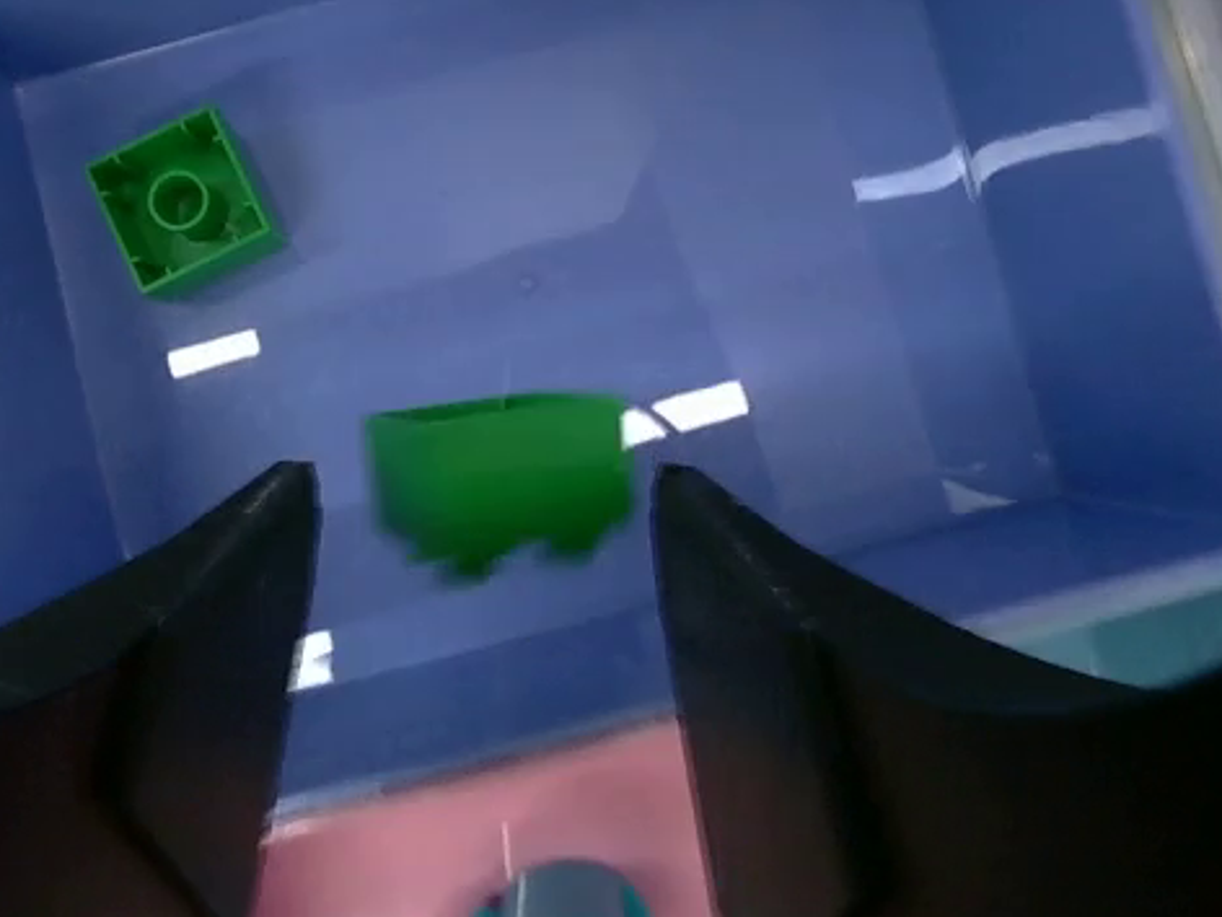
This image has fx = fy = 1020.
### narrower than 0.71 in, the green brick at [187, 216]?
no

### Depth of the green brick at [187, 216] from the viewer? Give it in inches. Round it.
9 in

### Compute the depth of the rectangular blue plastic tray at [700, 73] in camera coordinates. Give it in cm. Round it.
24 cm

